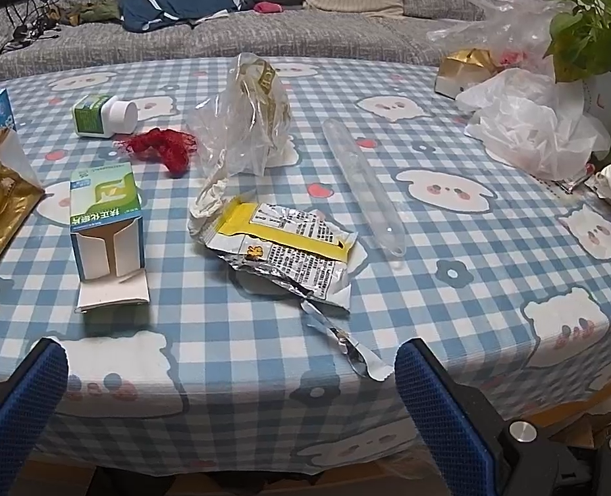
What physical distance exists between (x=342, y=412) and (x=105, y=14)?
142.6 cm

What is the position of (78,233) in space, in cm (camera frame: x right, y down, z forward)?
(-14.0, -0.8, 22.4)

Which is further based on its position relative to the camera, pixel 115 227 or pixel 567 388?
pixel 567 388

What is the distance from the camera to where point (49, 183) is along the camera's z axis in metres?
0.33

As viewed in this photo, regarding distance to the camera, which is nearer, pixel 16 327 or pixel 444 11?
pixel 16 327

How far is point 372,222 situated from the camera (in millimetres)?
336

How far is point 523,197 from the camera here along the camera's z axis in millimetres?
400

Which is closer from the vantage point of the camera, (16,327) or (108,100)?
(16,327)

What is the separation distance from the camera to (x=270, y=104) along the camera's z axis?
345 millimetres

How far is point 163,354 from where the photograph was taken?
222 millimetres

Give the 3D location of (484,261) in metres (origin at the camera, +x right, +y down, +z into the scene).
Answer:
(0.150, 0.012, 0.316)

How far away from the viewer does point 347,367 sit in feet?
0.76

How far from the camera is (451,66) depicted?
576mm

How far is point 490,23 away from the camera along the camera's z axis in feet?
1.74

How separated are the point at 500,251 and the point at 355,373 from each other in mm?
184

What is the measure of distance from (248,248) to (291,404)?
103 mm

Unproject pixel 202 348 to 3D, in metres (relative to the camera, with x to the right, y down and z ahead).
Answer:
(-0.060, 0.060, 0.230)

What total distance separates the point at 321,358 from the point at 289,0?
1.47 m

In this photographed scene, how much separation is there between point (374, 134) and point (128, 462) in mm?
428

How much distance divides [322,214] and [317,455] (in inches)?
7.98

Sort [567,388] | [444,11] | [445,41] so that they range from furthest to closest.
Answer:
[444,11] > [445,41] > [567,388]

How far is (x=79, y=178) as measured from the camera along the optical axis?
260mm

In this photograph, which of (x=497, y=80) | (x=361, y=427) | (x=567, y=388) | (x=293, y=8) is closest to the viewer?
(x=361, y=427)
